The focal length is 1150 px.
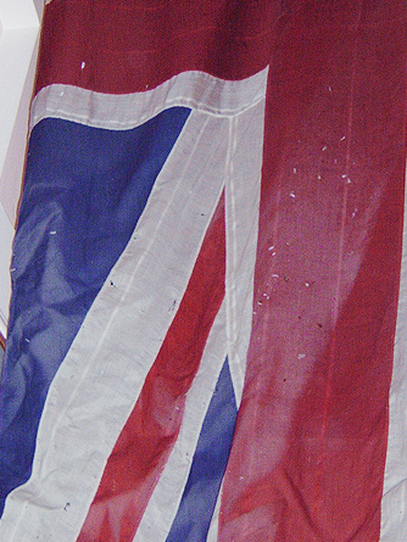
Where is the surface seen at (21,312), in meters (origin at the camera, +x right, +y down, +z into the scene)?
(-0.29, 0.06, 1.87)

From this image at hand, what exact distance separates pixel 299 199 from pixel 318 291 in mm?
163

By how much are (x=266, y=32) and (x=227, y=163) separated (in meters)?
0.28

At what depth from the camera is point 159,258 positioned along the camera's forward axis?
6.21 ft

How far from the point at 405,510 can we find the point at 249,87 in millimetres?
784

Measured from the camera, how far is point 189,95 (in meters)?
2.03

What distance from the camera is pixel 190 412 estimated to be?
5.95 ft

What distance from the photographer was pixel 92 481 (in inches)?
69.0

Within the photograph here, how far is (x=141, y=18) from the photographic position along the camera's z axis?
84.3 inches

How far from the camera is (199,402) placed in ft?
5.97

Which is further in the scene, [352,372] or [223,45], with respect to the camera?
[223,45]

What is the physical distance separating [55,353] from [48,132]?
1.35 ft

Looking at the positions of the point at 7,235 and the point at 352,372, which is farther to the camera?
the point at 7,235

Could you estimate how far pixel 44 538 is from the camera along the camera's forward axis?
5.66ft

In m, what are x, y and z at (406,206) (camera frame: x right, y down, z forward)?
(0.33, -0.10, 1.84)

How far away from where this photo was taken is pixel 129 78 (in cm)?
208

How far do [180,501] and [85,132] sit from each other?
660 mm

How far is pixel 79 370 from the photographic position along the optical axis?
1.82 metres

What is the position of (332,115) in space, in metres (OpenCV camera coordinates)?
(0.22, -0.26, 1.93)

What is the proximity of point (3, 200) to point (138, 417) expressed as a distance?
0.59 m
